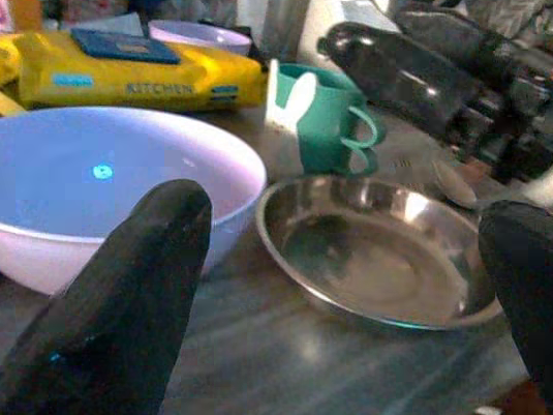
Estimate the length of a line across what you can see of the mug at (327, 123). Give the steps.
Real span ~ 9.3 cm
Edges: (266, 118), (383, 128)
Apparent span = sqrt((383 - 266)**2 + (128 - 118)**2) = 117 px
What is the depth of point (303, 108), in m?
0.306
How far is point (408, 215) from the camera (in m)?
0.318
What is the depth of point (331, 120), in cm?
30.8
